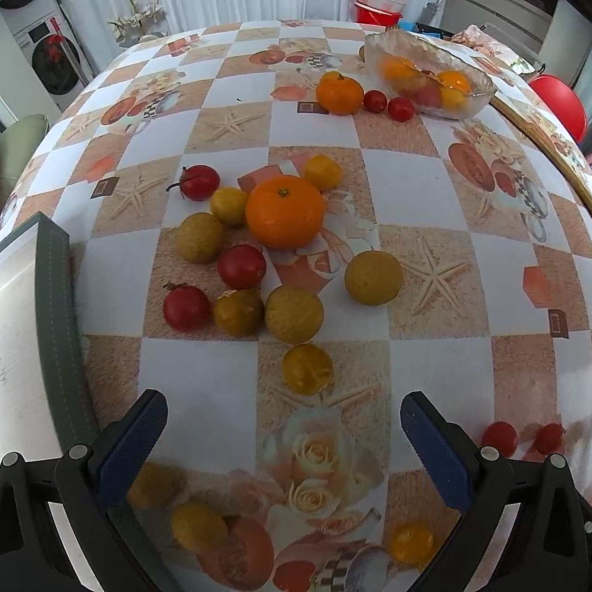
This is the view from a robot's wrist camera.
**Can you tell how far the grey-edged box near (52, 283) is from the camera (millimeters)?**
118 millimeters

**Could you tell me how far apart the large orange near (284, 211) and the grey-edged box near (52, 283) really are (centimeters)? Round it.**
13 centimeters

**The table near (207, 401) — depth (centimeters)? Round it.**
13 centimeters

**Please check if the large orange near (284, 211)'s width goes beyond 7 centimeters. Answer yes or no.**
no

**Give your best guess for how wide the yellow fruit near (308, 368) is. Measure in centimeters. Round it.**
2 centimeters

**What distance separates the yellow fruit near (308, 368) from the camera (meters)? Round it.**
0.11 meters

